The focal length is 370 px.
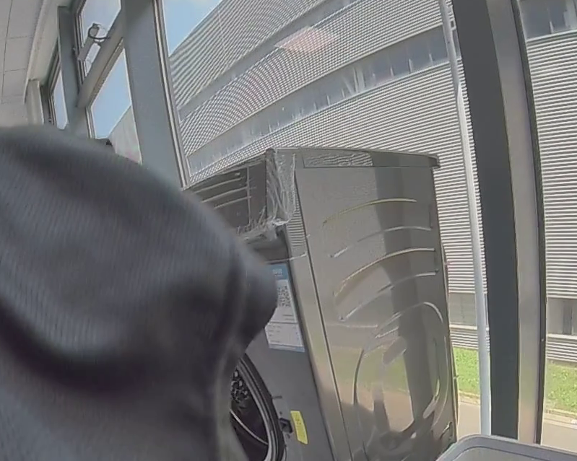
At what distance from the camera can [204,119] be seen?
1.682 meters

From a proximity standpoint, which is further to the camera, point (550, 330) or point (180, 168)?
point (180, 168)

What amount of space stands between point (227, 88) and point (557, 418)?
61.53 inches

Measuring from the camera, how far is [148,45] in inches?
72.81

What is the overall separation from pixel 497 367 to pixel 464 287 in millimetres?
193

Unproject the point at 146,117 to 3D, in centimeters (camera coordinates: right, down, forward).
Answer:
(-66.6, -54.5, 182.2)

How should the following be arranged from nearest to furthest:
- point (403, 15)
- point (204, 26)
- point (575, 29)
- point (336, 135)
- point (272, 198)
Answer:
point (272, 198)
point (575, 29)
point (403, 15)
point (336, 135)
point (204, 26)

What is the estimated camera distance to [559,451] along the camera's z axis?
16.62 inches

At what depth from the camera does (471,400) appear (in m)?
0.792

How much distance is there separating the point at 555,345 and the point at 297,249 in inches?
25.45

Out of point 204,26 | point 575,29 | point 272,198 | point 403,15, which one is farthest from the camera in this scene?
point 204,26

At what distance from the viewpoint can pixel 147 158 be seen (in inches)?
71.77

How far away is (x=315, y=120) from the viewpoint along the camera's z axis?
1.177 meters

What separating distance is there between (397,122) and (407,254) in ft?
1.494

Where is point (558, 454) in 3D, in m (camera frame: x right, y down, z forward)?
(0.423, 0.333, 0.419)

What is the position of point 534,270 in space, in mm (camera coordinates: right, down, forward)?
(494, 55, 666)

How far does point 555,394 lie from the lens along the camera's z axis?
665mm

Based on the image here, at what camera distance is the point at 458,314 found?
0.779 metres

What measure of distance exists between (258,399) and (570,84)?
2.655ft

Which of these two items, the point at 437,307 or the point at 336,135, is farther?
the point at 336,135

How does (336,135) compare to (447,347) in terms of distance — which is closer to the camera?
(447,347)

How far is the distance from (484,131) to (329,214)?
36.0cm

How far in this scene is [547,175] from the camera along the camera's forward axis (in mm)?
656
